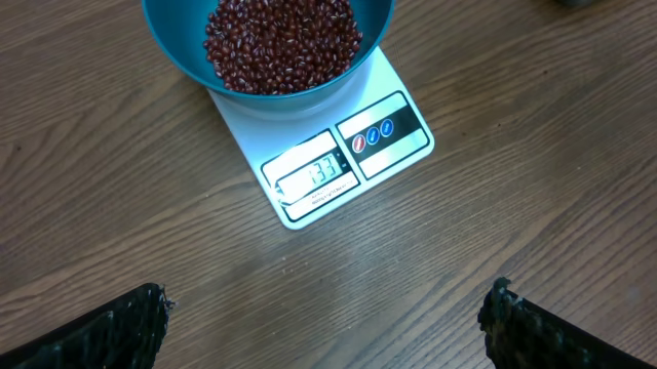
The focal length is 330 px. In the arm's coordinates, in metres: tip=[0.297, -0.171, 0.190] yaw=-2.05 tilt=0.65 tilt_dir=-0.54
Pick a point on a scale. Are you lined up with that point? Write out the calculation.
Scale: at (322, 152)
Spot straight below the gripper: (318, 268)
Offset right in the image ~ 0.002 m
Offset up in the image ~ 0.099 m
Image right, in the arm's axes = (cos(yaw), sin(yaw)) = (cos(-2.05), sin(-2.05)) = (-0.461, -0.887)
Image up, in the arm's axes = (-sin(yaw), cos(yaw)) = (0.887, -0.461)
Move = offset right * image right + offset up * image up = 0.002 * (-0.461, -0.887) + 0.099 * (0.887, -0.461) = (0.087, -0.047) m
Goal = tip + move = (0.297, -0.171) + (0.087, -0.047) = (0.384, -0.218) m
Length of the move = sqrt(0.087**2 + (-0.047)**2) = 0.099 m
Lined up (within 0.02 m)? 0.099 >= 0.02, so no
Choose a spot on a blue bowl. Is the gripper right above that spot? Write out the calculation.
Blue bowl: at (177, 16)
Spot straight below the gripper: (318, 268)
Offset right in the image ~ -0.108 m
Offset up in the image ~ 0.185 m
Image right, in the arm's axes = (cos(yaw), sin(yaw)) = (cos(-2.05), sin(-2.05)) = (-0.461, -0.887)
Image up, in the arm's axes = (-sin(yaw), cos(yaw)) = (0.887, -0.461)
Move = offset right * image right + offset up * image up = -0.108 * (-0.461, -0.887) + 0.185 * (0.887, -0.461) = (0.214, 0.011) m
Goal = tip + move = (0.297, -0.171) + (0.214, 0.011) = (0.511, -0.160) m
Length of the move = sqrt(0.214**2 + 0.011**2) = 0.214 m
Lined up (within 0.02 m)? 0.214 >= 0.02, so no
